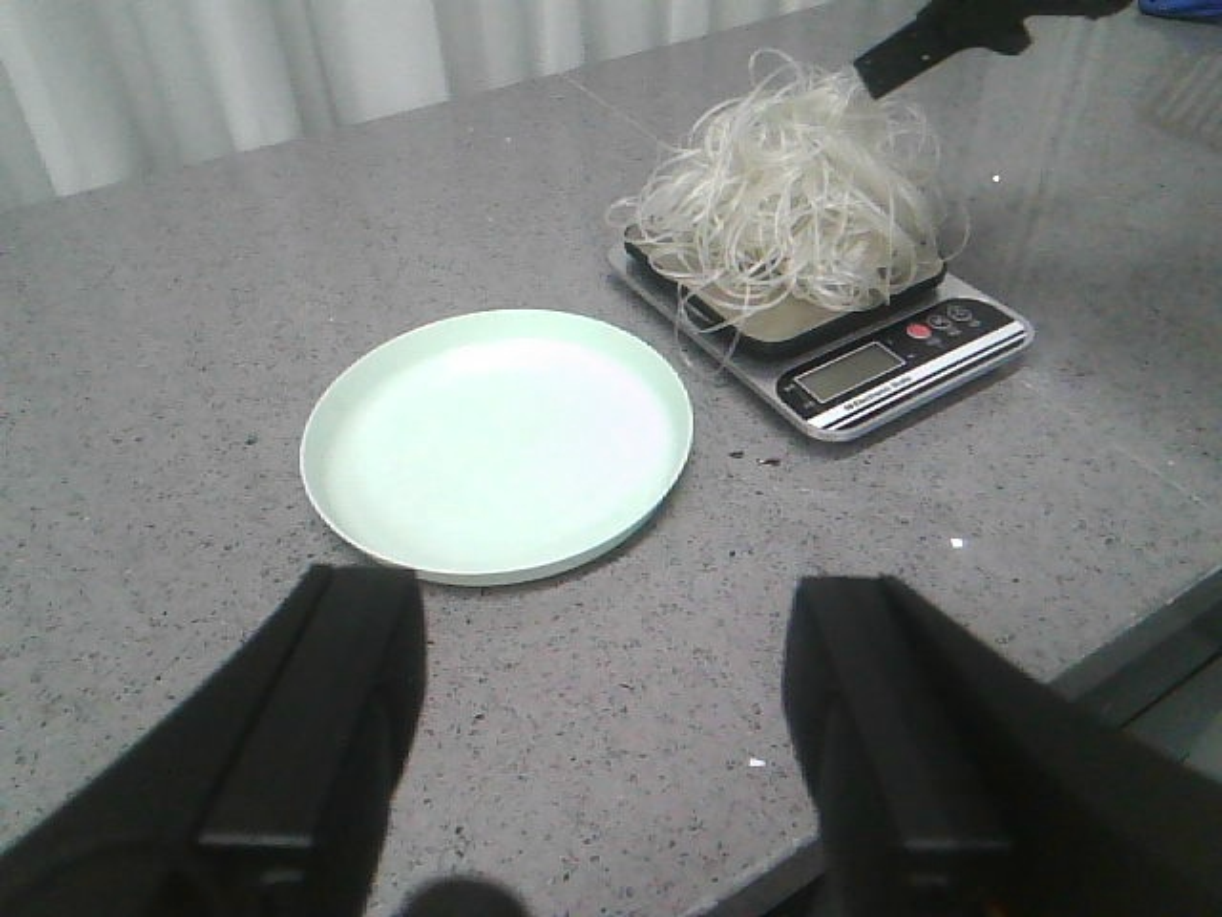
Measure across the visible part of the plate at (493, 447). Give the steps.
True span ≈ 17.8 cm
Edge pixels: (300, 447), (690, 447)
Apparent span = 690 - 300 = 390 px
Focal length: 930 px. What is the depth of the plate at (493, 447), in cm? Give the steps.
Depth = focal length · true span / apparent span = 930 · 17.8 / 390 = 42.4 cm
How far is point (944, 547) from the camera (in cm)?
40.1
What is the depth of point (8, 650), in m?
0.381
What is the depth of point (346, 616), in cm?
9.9
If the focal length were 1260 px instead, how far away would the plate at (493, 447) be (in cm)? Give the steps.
Depth = focal length · true span / apparent span = 1260 · 17.8 / 390 = 57.5 cm
